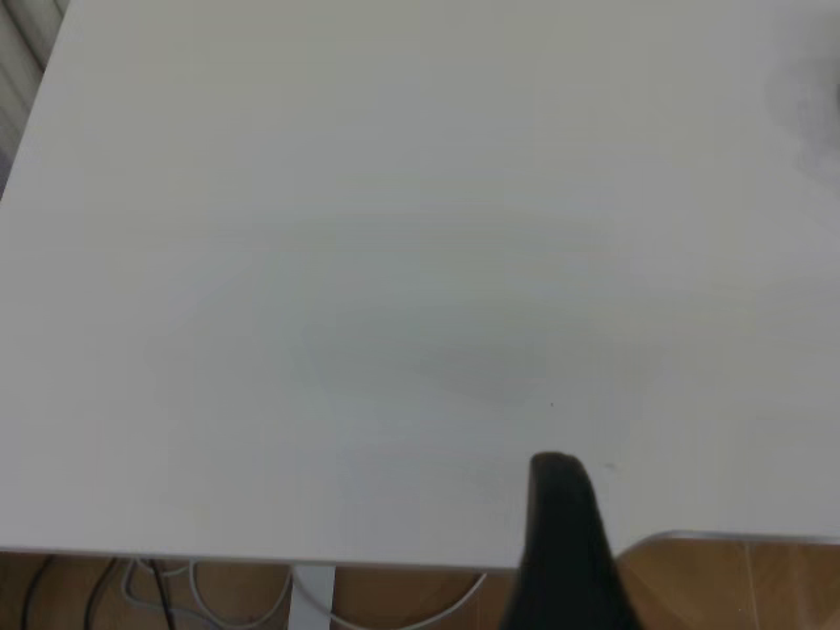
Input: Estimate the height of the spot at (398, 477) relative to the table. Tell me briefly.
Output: It's 0.000 meters up.
